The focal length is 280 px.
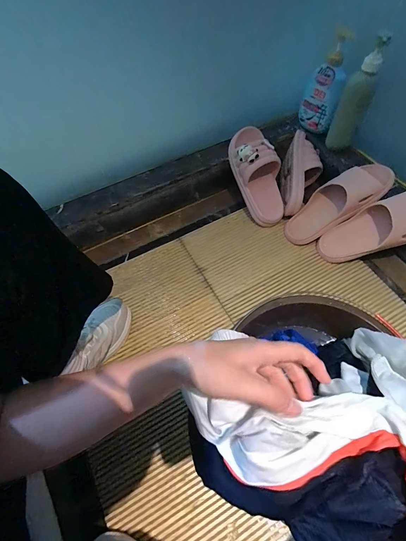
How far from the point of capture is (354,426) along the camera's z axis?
0.26m

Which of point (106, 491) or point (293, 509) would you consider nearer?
point (293, 509)

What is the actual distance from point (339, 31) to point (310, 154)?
244 millimetres

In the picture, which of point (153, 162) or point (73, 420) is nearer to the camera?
point (73, 420)

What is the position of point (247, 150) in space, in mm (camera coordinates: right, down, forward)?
(105, -283, 656)

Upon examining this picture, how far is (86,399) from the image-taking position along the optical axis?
0.27m

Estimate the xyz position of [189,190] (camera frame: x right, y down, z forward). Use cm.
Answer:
(-3.7, -21.0, 72.7)

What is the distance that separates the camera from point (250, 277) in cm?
65.0

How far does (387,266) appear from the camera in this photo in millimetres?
648

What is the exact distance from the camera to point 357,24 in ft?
1.85

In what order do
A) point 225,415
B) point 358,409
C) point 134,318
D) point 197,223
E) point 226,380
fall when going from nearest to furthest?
point 226,380 → point 358,409 → point 225,415 → point 134,318 → point 197,223

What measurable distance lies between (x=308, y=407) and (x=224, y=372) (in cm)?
10.3

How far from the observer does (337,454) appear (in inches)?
10.04

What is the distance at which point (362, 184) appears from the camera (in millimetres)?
632

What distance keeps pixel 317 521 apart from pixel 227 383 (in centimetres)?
16.5

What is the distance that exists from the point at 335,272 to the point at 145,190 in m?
0.49

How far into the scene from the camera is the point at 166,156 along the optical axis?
674 millimetres

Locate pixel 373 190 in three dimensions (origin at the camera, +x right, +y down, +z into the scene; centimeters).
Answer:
(38.0, -17.9, 61.9)

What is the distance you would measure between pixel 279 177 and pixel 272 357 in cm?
62.0

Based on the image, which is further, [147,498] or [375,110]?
[375,110]

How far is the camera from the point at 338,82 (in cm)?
64.1

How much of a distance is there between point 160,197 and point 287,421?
1.904ft

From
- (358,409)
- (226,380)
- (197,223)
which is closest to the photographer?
(226,380)
